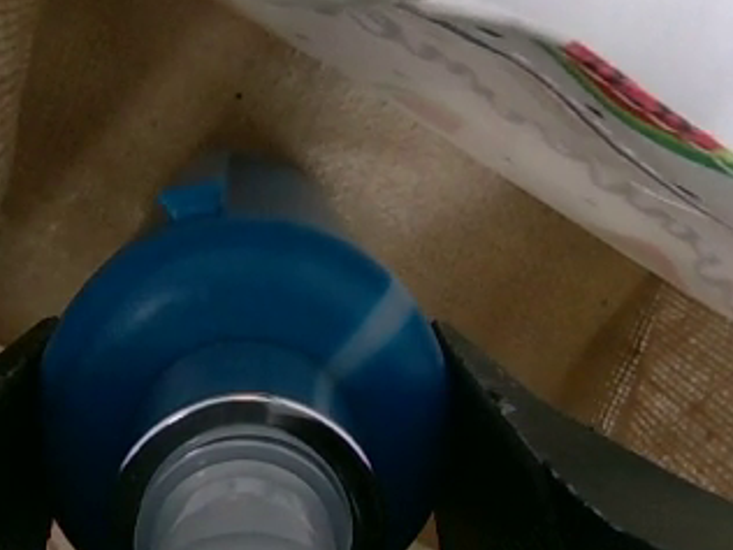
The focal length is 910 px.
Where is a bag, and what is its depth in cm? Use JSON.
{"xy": [61, 70], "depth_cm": 24.1}
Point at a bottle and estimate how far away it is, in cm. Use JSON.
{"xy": [247, 400], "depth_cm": 9.3}
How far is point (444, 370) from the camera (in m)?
0.121
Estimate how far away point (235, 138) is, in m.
0.249
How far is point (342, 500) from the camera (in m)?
0.095
